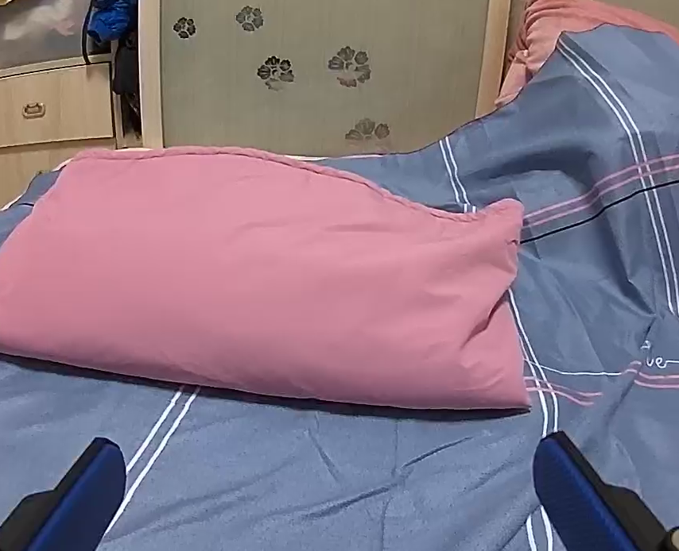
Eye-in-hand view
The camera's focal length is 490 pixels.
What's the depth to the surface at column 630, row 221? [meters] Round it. 0.58 m
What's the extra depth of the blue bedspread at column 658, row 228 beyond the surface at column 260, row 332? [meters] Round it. 0.20 m
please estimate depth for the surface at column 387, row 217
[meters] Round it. 0.48 m
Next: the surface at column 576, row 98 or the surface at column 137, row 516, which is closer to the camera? The surface at column 137, row 516
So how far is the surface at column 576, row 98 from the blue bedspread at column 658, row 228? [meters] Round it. 0.23 m
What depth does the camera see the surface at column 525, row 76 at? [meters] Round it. 0.88 m
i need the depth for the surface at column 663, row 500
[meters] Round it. 0.30 m
